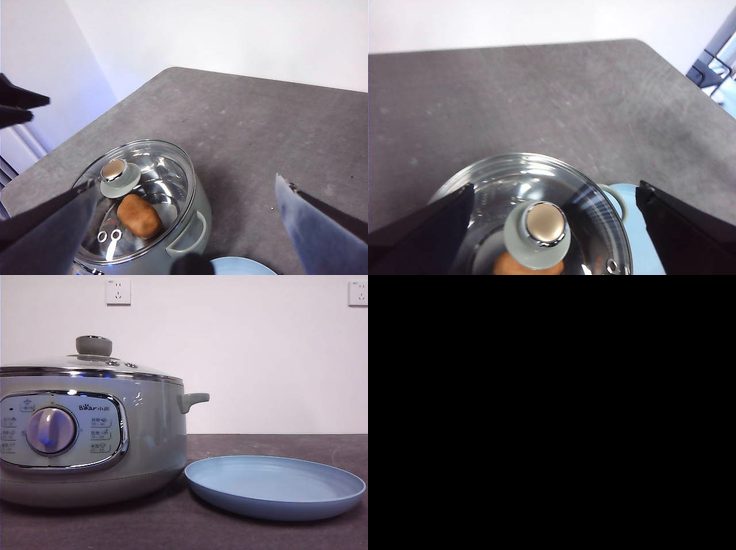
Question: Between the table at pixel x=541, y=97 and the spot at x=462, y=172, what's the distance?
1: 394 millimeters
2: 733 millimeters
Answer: 1

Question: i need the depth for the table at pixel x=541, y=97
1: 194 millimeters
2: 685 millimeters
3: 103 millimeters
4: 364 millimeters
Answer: 2

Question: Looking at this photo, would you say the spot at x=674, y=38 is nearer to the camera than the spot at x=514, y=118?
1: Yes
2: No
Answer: 2

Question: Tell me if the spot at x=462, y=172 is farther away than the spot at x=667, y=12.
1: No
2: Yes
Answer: 1

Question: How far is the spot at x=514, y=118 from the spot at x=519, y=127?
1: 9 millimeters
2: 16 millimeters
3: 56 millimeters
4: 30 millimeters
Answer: 4

